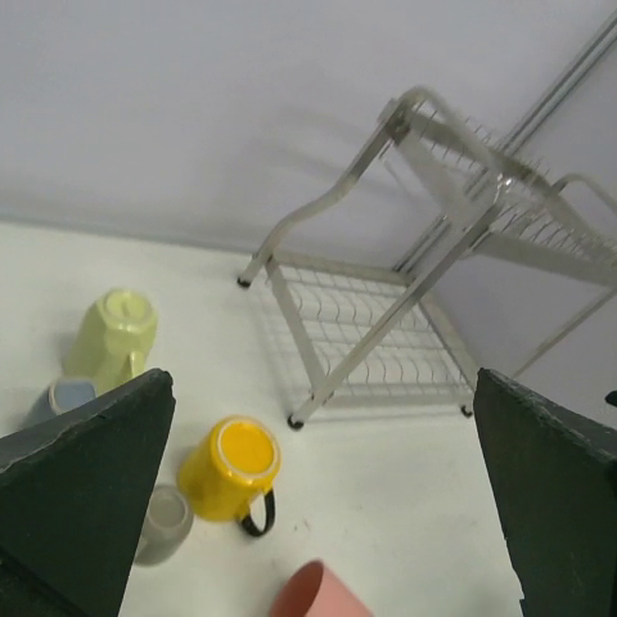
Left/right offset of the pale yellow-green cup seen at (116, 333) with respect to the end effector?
8.4 inches to the left
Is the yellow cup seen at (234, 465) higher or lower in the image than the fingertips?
lower
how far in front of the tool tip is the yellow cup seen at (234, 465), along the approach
~4.8 inches
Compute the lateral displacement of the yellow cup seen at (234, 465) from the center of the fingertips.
3.6 inches to the left
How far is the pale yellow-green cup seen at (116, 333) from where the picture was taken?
~19.9 inches
